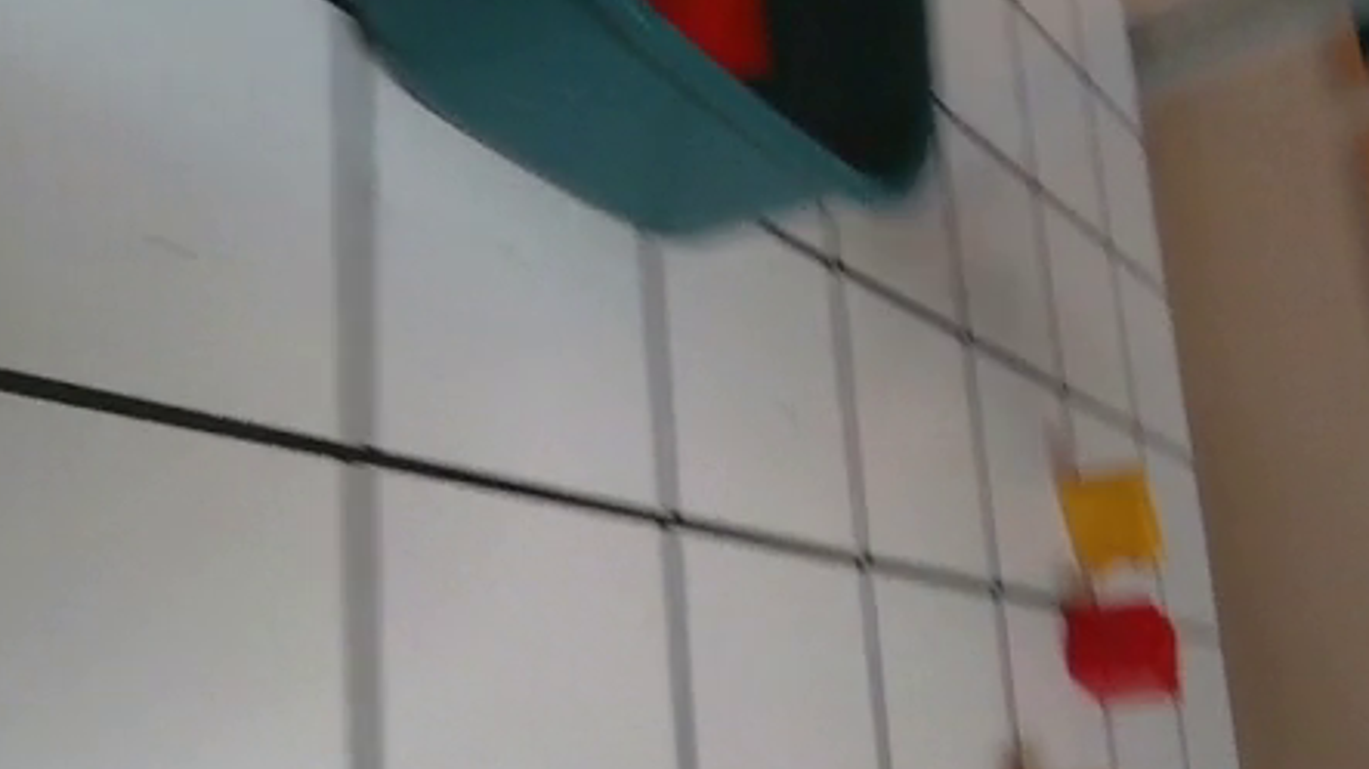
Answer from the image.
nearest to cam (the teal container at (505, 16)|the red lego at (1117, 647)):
the teal container
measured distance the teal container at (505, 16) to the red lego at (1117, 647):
0.370 metres
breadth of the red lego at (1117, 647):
0.041 metres
